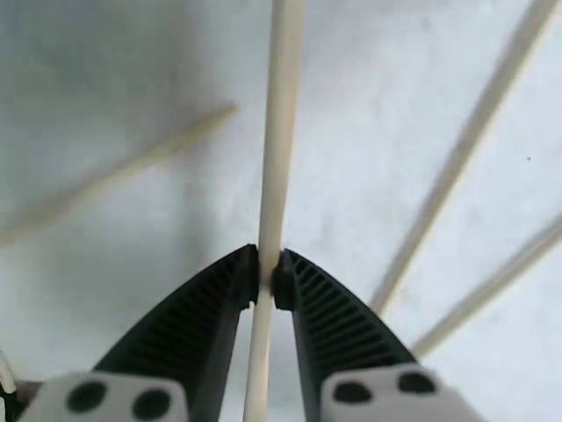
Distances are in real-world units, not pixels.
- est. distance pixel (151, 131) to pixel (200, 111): 20 mm.
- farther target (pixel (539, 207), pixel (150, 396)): Pixel (539, 207).
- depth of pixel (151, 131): 143 mm.
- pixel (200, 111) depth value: 140 mm.
